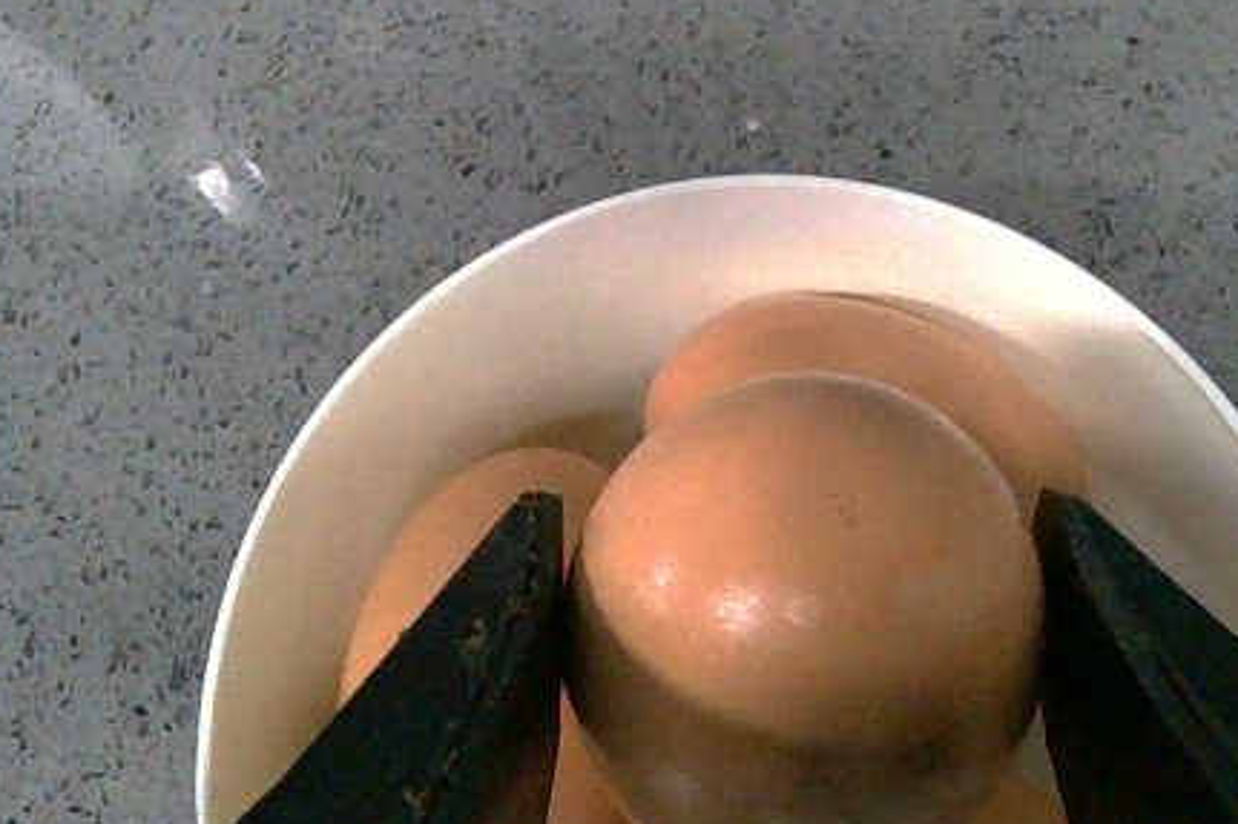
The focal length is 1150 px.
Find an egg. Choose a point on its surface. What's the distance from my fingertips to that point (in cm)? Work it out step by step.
Where the fingertips would meet: at (769, 534), depth ≈ 10.0 cm
Egg: at (808, 578), depth ≈ 8.2 cm
Ahead = object depth - fingertip depth = 8.2 - 10.0 = -1.8 cm
Right of the fingertips ≈ 0.1 cm
Down from the fingertips ≈ -0.1 cm
Total distance = √(ahead² + right² + down²) = √((-1.8)² + 0.1² + (-0.1)²) = 1.8 cm
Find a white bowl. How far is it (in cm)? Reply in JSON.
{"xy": [552, 328], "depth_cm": 14.7}
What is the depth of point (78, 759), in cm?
16.8
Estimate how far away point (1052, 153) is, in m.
0.20
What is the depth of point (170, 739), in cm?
16.7
